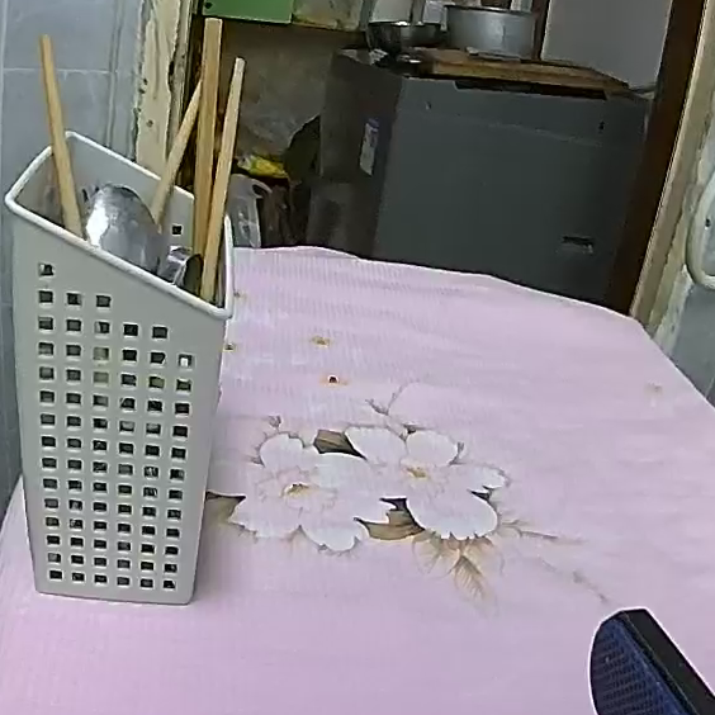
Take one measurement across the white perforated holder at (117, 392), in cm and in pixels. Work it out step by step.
Real span ≈ 7.2 cm
Edges: (15, 385), (219, 373)
Span in pixels = √((219 - 15)² + (385 - 373)²) = 204 px
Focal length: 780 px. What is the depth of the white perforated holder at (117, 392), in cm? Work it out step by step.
Distance from the camera = focal length × real span / span in pixels = 780 × 7.2 / 204 = 27.5 cm
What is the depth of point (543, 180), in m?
1.291
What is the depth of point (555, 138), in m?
1.258
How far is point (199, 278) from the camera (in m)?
0.330
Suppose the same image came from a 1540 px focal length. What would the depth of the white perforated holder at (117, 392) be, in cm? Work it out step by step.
Distance from the camera = focal length × real span / span in pixels = 1540 × 7.2 / 204 = 54.4 cm
